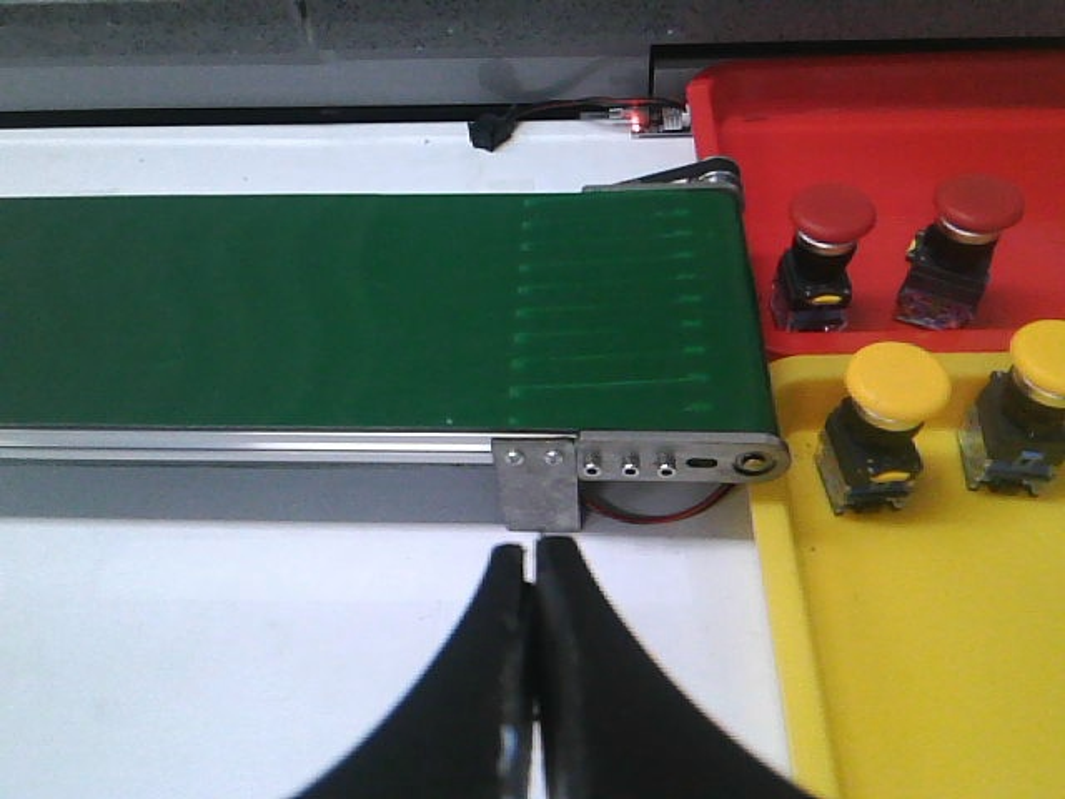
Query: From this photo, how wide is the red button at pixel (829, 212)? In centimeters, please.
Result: Best guess: 3.6 cm.
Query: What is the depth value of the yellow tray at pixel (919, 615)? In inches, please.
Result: The camera is 12.8 in from the yellow tray at pixel (919, 615).
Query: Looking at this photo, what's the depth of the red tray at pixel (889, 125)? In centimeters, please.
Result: Looks like 53.8 cm.
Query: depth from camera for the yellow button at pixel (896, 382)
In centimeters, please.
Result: I'd estimate 30.6 cm.
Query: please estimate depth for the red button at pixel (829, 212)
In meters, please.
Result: Approximately 0.372 m.
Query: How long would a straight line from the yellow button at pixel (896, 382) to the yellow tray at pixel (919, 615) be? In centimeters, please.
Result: Straight line: 9.6 cm.
